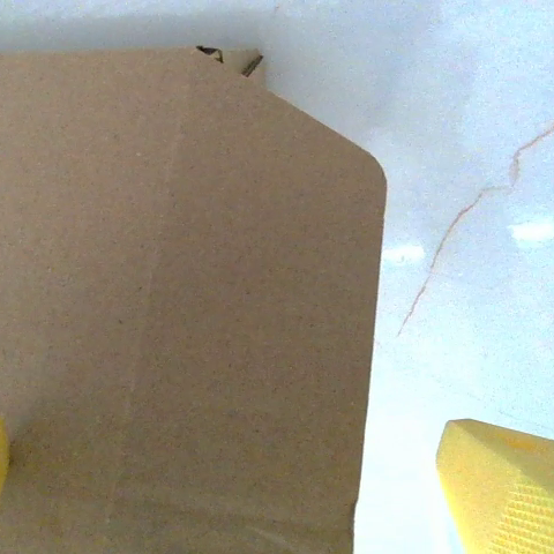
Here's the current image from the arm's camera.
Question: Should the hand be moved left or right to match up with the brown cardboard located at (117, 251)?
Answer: left

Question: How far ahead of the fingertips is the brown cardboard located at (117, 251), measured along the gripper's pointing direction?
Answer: 19 millimetres

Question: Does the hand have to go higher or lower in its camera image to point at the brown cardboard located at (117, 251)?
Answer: up

